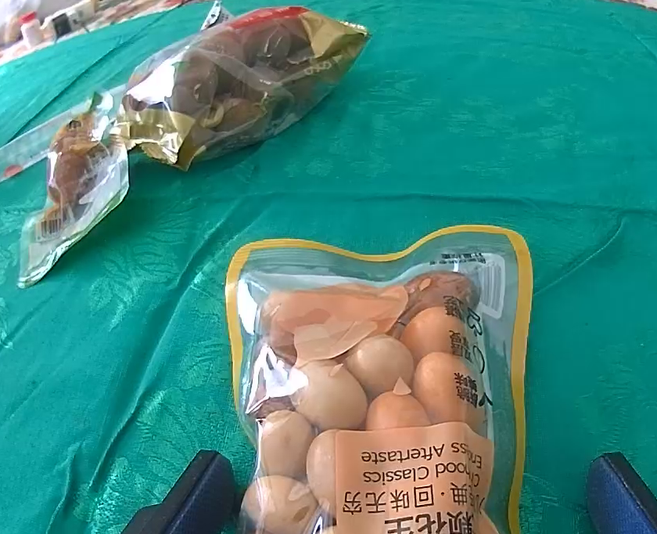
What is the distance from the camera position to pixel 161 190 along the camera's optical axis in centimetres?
21.3

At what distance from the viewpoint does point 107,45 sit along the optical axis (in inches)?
17.63

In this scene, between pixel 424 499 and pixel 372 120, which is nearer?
pixel 424 499

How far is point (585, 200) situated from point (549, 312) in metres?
0.063

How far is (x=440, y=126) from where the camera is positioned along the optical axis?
8.63 inches

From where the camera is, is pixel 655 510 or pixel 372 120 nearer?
pixel 655 510

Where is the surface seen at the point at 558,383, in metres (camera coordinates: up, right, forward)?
(-0.031, 0.063, 0.119)

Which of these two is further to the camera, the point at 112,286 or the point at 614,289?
the point at 112,286

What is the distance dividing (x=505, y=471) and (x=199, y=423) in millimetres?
83

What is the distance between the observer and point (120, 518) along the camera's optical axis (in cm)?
11.0

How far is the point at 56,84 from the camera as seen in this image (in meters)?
0.392

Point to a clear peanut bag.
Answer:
(394,474)

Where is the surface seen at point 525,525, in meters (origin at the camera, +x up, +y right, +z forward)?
(-0.060, 0.045, 0.095)

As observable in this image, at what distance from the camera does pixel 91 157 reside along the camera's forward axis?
214mm

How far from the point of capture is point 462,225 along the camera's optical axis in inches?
6.63

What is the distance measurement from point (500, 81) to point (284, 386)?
0.225 meters

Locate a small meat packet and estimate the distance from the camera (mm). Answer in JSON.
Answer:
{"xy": [74, 185], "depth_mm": 208}

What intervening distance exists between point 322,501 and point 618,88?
285mm

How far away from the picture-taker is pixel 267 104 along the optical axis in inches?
8.40
